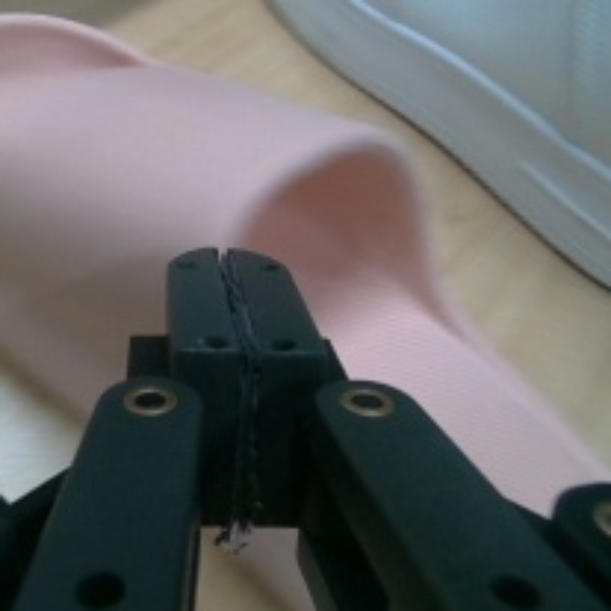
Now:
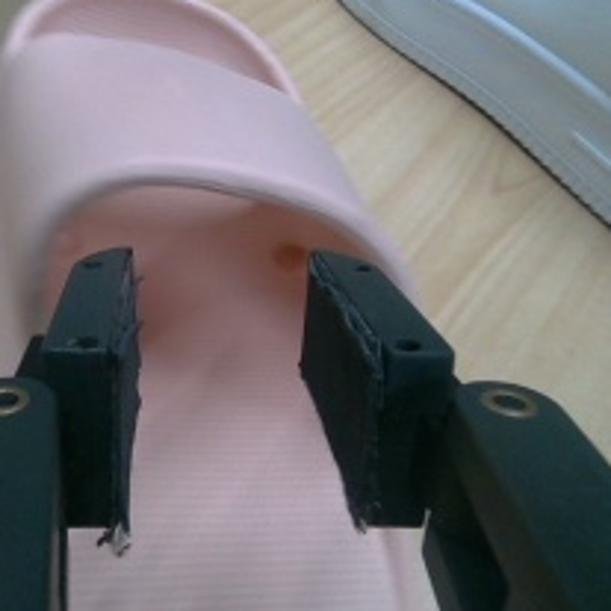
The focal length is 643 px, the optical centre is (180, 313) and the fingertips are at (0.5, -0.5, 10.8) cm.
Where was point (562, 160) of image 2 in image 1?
[513, 190]
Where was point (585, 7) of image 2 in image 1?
[528, 43]
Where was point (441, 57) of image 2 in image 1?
[394, 89]
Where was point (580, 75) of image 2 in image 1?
[526, 108]
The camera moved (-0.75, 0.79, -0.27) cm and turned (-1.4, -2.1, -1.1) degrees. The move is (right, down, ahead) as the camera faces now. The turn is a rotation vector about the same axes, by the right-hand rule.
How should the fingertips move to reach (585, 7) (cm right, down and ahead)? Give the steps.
In image 1: (528, 43)
Lens distortion: small
Without the rotation = (528, 43) rotated by (1.4, 2.1, 1.1) degrees = (569, 26)
Parallax in y = 26 - 7 = 19 px
Pixels from centre = 26 - 313 = -287 px
Depth = (focal length * move down - pixels from centre * move ahead) / parallax = (643 * 0.79 - (-287) * (-0.27)) / 19 = (507.97 - 77.49) / 19 = 430.48 / 19 = 22.7 cm
Right of the camera: about 14.5 cm
Down from the camera: about -10.9 cm
Offset = (right, down, depth) - fingertips = (14.5, -10.9, 22.7) - (0.5, -0.5, 10.8) = (14.0, -10.4, 11.9) cm
If I closed now, would that point be between the fingertips? no
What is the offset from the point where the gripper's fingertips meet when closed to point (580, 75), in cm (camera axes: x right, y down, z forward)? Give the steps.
In image 1: (526, 108)
Lens distortion: small, but there's too little parallax to triangulate reliably
Depth by eye: about 22.7 cm
Right of the camera: about 14.3 cm
Down from the camera: about -8.5 cm
Offset = (right, down, depth) - fingertips = (14.3, -8.5, 22.7) - (0.5, -0.5, 10.8) = (13.8, -8.0, 11.9) cm
If I closed now, would that point be between the fingertips? no
